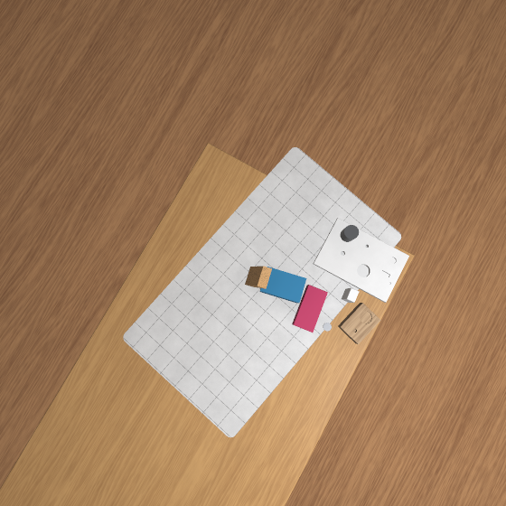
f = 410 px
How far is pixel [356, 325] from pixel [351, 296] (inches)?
2.8 in
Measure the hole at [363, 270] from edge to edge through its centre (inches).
1.2 in
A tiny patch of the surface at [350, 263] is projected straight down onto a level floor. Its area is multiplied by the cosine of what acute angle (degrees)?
0°
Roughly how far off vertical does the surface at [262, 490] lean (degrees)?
90°
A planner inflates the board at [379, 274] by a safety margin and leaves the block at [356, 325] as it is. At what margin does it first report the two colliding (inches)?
1.1 in
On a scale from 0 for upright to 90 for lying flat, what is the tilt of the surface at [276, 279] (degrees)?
90°
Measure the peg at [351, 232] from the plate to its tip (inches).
1.6 in
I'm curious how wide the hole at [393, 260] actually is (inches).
0.6 in
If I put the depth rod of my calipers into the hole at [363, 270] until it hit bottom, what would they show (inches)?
0.4 in
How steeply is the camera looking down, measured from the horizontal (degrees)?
83°
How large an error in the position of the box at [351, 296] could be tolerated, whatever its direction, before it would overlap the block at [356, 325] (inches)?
0.7 in
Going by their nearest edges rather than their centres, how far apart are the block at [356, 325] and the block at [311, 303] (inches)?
2.0 in
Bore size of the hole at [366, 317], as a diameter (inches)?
1.1 in
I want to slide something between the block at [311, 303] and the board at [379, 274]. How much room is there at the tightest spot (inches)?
1.7 in
